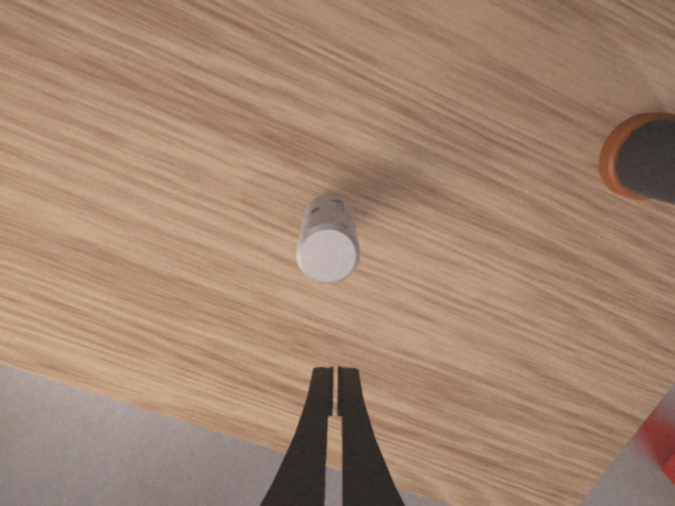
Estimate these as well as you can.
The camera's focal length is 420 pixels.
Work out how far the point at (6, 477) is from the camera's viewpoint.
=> 1550 mm.
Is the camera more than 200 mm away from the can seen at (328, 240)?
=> Yes.
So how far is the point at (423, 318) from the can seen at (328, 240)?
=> 226 mm.
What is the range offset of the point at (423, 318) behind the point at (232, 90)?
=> 88 mm.
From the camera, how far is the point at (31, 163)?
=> 448 mm.
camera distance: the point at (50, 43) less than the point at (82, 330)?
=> Yes.
